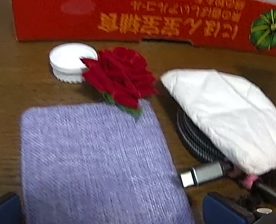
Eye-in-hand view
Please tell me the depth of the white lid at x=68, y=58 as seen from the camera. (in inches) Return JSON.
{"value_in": 9.1}

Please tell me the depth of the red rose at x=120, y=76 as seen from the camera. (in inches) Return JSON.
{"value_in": 7.8}

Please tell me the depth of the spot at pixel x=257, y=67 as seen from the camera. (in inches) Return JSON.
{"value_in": 11.7}

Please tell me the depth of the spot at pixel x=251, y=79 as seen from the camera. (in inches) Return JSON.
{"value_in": 10.9}

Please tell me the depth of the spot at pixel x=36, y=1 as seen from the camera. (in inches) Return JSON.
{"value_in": 9.4}

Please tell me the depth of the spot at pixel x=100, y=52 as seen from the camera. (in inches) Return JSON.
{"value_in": 8.3}

